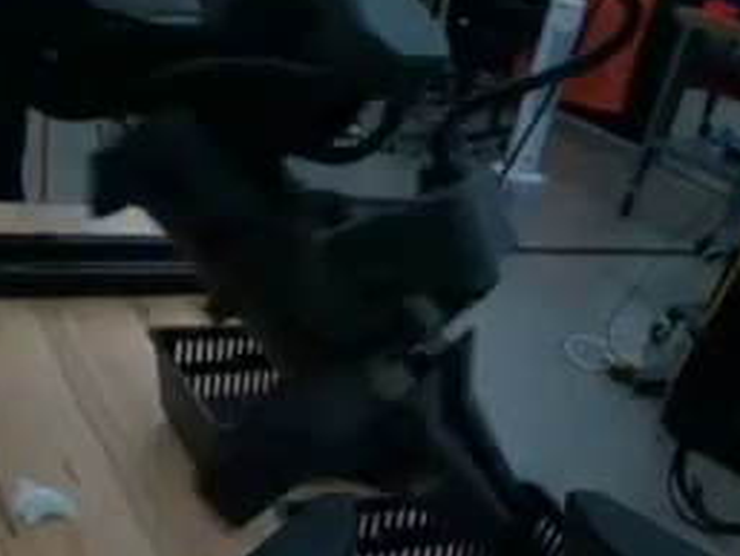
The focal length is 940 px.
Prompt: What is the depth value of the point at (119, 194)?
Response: 0.37 m.

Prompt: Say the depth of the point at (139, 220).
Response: 0.82 m.

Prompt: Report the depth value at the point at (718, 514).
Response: 2.17 m.

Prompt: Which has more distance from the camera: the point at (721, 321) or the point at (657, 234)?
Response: The point at (657, 234).

